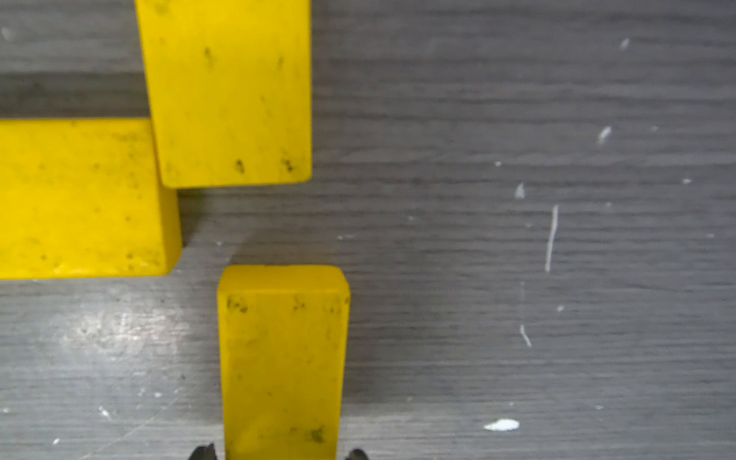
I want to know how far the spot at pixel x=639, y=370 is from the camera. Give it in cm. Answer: Its depth is about 12.0 cm.
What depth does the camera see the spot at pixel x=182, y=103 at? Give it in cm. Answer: Approximately 6.0 cm.
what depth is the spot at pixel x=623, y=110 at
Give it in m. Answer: About 0.096 m.
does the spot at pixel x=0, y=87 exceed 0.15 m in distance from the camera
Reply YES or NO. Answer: NO.
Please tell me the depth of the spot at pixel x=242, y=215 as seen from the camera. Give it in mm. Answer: 81 mm.
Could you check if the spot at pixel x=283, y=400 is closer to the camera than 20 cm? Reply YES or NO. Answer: YES.
